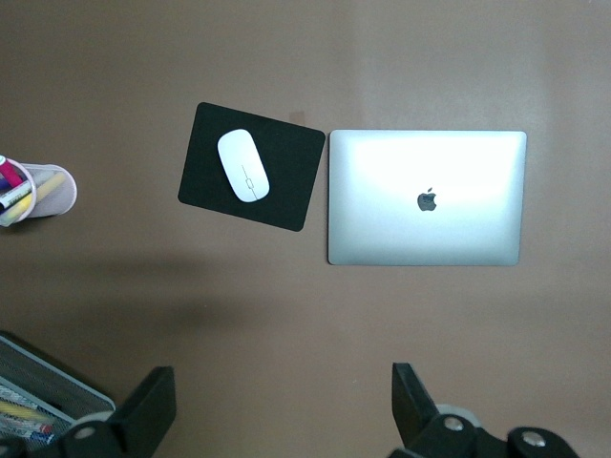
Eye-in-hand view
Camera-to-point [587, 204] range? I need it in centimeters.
57.8
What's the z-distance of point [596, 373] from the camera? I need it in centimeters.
60.7
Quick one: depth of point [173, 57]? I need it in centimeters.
56.9
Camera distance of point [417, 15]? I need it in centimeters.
55.4
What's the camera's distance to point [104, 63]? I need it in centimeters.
57.3
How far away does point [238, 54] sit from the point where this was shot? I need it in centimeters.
56.7
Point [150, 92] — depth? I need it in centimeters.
57.6
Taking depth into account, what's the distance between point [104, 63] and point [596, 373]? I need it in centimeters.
93.8
